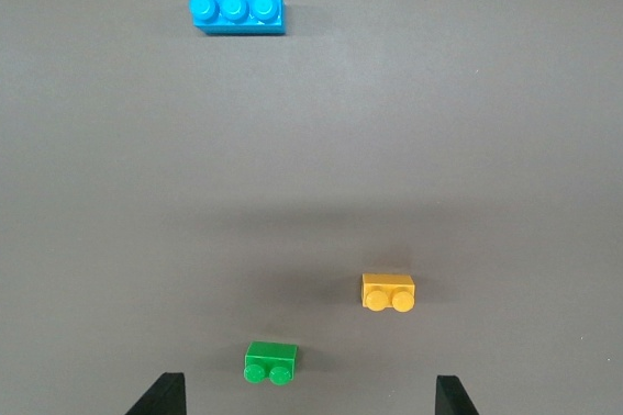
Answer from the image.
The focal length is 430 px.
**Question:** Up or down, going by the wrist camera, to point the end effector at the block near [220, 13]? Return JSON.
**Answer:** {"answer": "up"}

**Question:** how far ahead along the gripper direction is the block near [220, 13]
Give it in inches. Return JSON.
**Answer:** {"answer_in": 12.2}

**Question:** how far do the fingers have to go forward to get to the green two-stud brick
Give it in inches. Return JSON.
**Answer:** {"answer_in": 14.4}

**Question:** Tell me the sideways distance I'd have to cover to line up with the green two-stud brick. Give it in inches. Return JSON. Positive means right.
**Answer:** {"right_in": -3.2}

